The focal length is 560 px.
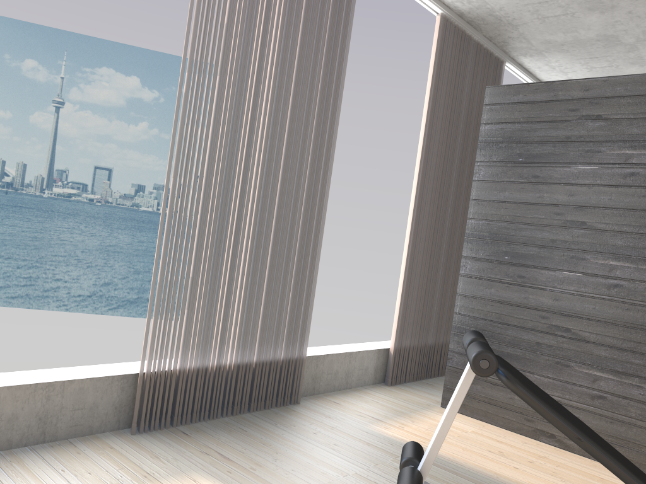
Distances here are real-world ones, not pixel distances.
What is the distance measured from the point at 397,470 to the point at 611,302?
1527mm

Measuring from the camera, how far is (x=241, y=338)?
9.83 ft

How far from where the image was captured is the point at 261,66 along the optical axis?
2876 mm

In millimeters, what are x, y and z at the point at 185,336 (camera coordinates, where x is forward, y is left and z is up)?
(2697, 661, -455)

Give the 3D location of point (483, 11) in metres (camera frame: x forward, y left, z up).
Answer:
(3.99, -1.14, 1.65)

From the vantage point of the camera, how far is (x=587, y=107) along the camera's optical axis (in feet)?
10.7

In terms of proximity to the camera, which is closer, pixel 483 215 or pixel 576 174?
pixel 576 174

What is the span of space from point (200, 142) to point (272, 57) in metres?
0.64

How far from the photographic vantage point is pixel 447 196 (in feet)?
14.3

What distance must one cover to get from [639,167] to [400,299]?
1.74m

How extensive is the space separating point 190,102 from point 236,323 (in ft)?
3.73

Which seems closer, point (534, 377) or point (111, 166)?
point (534, 377)

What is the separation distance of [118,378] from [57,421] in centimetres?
30

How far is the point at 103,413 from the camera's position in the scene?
251cm

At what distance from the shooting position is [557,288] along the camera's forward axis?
327 cm

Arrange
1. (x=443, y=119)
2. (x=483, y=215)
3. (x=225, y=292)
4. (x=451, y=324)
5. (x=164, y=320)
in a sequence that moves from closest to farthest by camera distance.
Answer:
(x=164, y=320), (x=225, y=292), (x=483, y=215), (x=443, y=119), (x=451, y=324)

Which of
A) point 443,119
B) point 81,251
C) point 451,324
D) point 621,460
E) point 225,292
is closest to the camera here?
point 621,460

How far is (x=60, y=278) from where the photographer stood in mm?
29732

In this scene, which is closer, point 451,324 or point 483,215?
point 483,215

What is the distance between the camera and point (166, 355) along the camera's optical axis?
2.63 metres

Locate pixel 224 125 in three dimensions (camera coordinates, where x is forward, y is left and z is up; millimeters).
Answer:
(2728, 481, 568)

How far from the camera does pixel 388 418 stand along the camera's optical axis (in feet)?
10.8

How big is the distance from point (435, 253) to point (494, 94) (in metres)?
1.28
